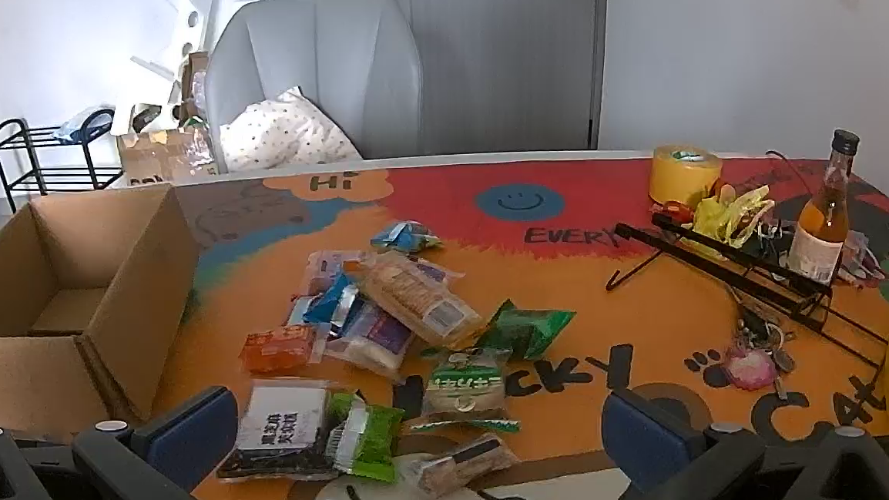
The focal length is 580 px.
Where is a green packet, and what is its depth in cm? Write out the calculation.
Pixel: (361, 442)
Edge pixels: (329, 433), (394, 441)
Apparent size = √((394 − 329)² + (441 − 433)²) = 65 px
True size ≈ 3.7 cm
Distance = focal length × true size / apparent size = 580 × 3.7 / 65 = 33.0 cm
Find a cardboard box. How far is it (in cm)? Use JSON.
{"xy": [75, 268], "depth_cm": 47.2}
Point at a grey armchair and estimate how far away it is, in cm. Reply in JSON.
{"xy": [349, 48], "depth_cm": 117.0}
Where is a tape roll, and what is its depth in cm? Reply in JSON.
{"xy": [682, 170], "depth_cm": 55.2}
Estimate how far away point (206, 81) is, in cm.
112.7
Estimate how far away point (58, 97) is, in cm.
204.5
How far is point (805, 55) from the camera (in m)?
0.809
